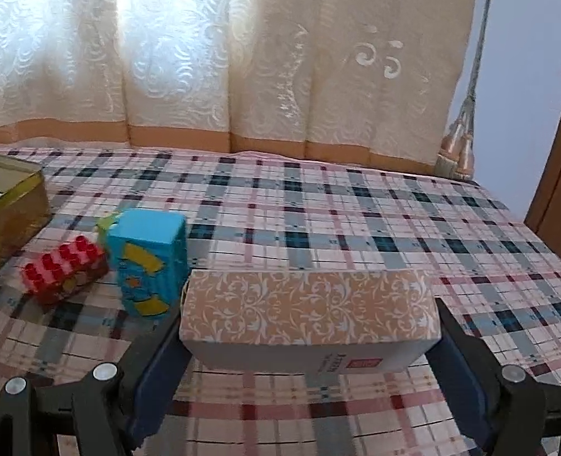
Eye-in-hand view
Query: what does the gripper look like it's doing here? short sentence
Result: It seems to be gripping a patterned box, or about to pick it up, at a table.
Query: How far from the camera would you say the cream curtain near (192, 22) is, in mm?
Result: 345 mm
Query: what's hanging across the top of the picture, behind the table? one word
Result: Curtain
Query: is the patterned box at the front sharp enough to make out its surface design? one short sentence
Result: Yes, the swirly pattern on it is clear enough to see.
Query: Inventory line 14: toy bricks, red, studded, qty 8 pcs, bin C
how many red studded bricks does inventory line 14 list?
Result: 8 pcs
